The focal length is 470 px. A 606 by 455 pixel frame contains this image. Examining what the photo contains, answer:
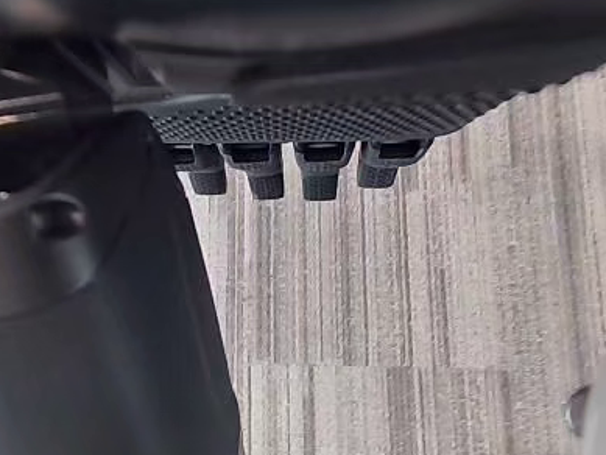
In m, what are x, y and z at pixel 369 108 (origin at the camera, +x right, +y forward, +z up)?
(0.010, 0.075, 0.018)

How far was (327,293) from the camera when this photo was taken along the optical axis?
688mm

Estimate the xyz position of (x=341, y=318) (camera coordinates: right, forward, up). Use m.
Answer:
(0.056, 0.673, -0.132)

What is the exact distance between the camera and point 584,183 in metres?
0.589

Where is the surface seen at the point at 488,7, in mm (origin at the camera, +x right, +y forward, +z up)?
(18, 48, 21)

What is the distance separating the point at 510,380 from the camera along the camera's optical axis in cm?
57.4

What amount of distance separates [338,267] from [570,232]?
0.953ft

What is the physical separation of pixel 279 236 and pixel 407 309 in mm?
226

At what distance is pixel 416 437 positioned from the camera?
603mm

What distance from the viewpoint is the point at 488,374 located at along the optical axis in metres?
0.585

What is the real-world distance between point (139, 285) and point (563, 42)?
0.052 meters

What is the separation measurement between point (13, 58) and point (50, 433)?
0.038m

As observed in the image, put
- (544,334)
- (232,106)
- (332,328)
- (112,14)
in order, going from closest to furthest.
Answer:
(112,14)
(232,106)
(544,334)
(332,328)

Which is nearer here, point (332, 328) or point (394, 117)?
point (394, 117)

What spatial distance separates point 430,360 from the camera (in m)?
0.615

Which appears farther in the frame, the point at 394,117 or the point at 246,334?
the point at 246,334

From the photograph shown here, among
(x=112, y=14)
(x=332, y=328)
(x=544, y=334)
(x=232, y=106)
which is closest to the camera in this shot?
(x=112, y=14)

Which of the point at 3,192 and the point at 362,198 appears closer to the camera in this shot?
the point at 3,192

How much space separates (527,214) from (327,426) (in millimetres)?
384

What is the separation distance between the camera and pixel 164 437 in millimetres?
53

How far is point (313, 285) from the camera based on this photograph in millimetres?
700

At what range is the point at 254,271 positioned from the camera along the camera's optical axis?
0.743m

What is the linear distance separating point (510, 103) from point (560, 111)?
0.191 feet
